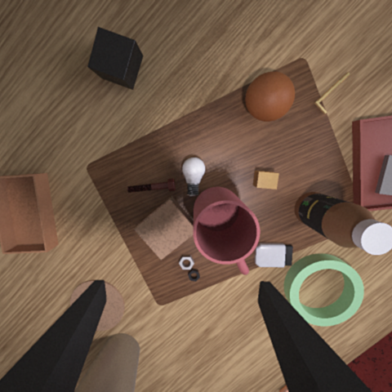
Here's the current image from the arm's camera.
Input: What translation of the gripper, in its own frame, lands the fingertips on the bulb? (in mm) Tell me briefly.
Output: Travel 13 millimeters right, 26 millimeters up and 188 millimeters forward.
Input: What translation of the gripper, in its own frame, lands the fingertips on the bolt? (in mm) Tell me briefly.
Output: Travel 40 millimeters left, 5 millimeters up and 203 millimeters forward.
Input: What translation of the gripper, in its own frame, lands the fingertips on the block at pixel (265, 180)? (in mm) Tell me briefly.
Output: Travel 109 millimeters right, 20 millimeters up and 187 millimeters forward.
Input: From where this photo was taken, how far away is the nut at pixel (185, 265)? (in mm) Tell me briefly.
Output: 363 millimeters, roughly.
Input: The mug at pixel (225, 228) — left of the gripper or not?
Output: no
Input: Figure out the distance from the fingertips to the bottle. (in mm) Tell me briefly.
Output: I'd put it at 191 millimeters.
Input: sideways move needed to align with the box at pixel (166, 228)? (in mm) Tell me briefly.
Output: About 23 millimeters left.
